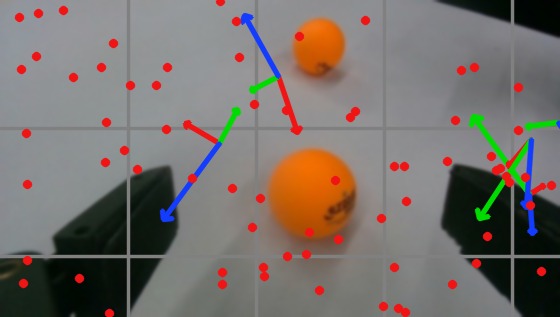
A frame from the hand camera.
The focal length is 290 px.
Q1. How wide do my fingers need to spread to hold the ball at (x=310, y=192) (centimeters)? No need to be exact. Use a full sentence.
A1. To grasp the ball at (x=310, y=192), the gripper must open about 4 centimetres.

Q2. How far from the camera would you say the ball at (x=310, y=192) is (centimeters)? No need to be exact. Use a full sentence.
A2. The z-distance from the camera to the ball at (x=310, y=192) is 11 centimetres.

